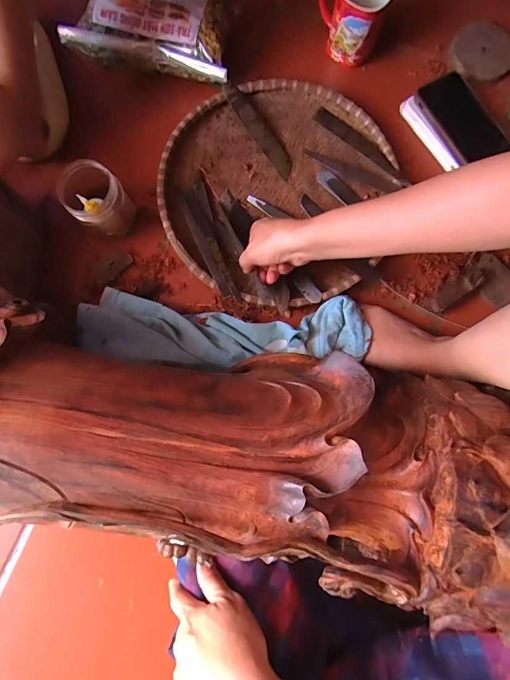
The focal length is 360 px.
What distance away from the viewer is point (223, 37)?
0.540 metres

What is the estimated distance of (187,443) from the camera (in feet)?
0.903

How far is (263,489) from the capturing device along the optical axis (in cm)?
27.0

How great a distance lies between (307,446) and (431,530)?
0.115 meters

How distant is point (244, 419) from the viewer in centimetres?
29.4

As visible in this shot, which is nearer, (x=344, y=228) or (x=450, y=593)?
(x=450, y=593)

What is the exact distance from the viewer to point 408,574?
0.275 meters

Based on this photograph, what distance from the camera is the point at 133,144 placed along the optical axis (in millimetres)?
622

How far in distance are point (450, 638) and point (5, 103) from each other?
73.5 centimetres

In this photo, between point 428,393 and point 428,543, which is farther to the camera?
point 428,393

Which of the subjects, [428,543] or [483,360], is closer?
[428,543]

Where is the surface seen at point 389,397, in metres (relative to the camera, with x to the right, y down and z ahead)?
(0.134, 0.057, 0.360)

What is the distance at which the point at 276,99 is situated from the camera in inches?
21.78

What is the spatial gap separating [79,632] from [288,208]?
0.635 m

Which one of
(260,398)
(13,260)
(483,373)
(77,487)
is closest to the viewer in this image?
(77,487)

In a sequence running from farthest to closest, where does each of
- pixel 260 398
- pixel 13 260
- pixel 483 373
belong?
pixel 13 260 > pixel 483 373 > pixel 260 398

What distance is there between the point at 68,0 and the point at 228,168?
43.7cm

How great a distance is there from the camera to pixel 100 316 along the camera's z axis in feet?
1.463

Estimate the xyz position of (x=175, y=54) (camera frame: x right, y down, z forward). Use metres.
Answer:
(-0.115, -0.412, 0.522)

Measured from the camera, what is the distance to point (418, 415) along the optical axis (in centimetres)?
32.7

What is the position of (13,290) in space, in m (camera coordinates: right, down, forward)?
(-0.294, -0.061, 0.441)

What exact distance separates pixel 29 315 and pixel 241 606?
0.327 m

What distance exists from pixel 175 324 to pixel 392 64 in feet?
1.757
